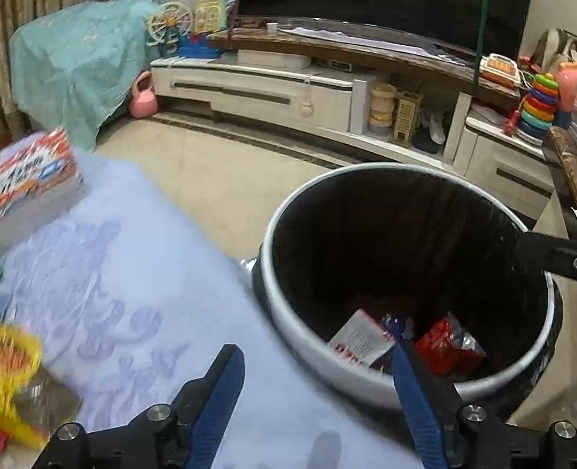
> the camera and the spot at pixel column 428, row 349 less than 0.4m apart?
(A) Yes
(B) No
A
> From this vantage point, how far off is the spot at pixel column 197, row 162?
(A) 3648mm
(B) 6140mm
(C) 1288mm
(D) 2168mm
C
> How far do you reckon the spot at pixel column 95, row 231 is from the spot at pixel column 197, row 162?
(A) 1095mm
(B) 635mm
A
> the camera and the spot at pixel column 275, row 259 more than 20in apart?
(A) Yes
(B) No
B
